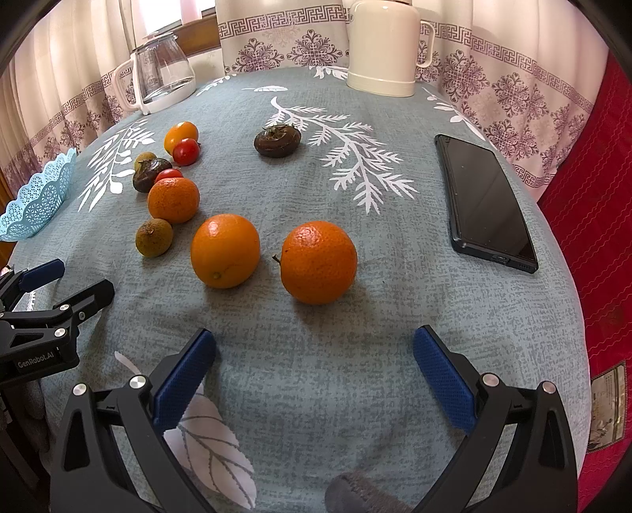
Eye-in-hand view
What distance is the spot at pixel <353, 376> from the camera at, in millimetres?
96 mm

How far off is the spot at pixel <253, 87> from whoever took this picture, in millimetres?
362 mm

Along the viewing direction, how far away is the spot at pixel <506, 229>, in millimetres?
137 mm

